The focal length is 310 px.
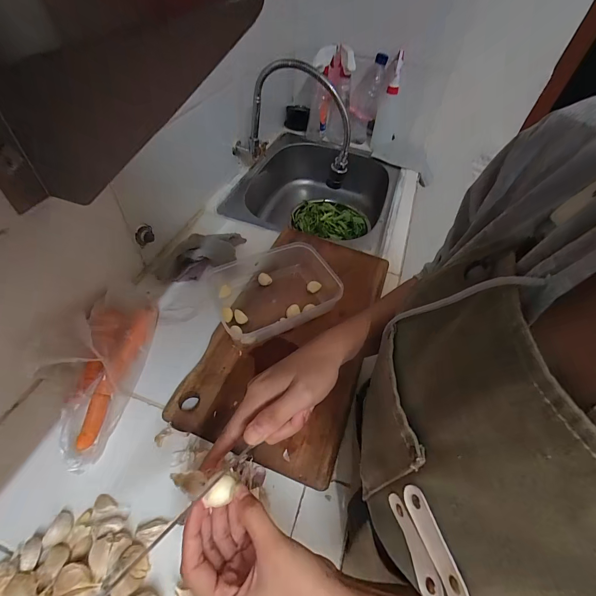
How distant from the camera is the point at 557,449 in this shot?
0.457 feet

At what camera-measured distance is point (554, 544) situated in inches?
5.73

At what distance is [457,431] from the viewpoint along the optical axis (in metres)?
0.187

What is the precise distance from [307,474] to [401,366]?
0.688ft

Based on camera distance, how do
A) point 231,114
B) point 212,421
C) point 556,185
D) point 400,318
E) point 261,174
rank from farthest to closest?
point 261,174 > point 231,114 > point 212,421 > point 400,318 > point 556,185

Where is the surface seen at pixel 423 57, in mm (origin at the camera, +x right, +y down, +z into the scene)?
(331, -634, 811)

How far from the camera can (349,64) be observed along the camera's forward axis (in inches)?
33.01

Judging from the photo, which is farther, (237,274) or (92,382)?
(237,274)

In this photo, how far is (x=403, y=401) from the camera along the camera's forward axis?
234mm

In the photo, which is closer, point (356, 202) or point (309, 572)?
point (309, 572)

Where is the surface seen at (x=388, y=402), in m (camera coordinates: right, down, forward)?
(0.074, 0.086, 0.253)

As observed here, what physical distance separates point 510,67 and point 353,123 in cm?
51.0

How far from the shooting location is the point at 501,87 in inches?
38.19

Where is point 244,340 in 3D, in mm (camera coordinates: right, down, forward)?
(-80, 63, 460)

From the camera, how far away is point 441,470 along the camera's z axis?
0.196m

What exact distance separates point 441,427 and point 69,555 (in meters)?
0.385

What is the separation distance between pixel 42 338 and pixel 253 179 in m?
0.673

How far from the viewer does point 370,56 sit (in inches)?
35.44

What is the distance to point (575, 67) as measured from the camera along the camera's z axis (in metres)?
0.765

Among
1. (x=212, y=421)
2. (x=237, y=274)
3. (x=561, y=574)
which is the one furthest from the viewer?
(x=237, y=274)

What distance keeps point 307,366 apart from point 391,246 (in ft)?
1.586

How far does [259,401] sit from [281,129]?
3.249ft

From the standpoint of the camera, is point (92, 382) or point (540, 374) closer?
point (540, 374)
